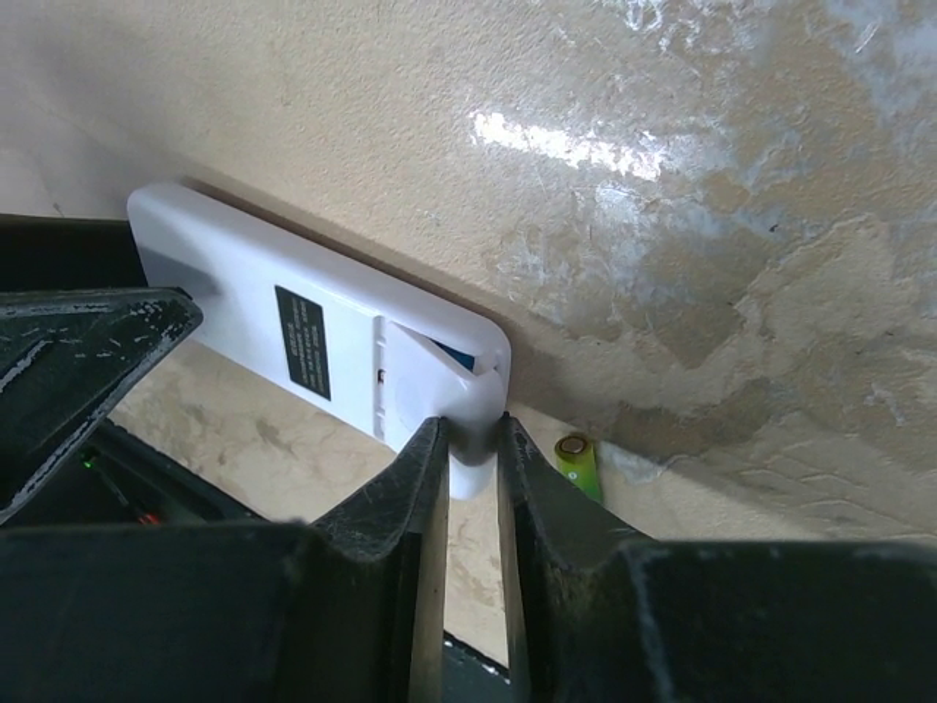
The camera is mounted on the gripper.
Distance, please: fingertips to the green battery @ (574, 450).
1.1 in

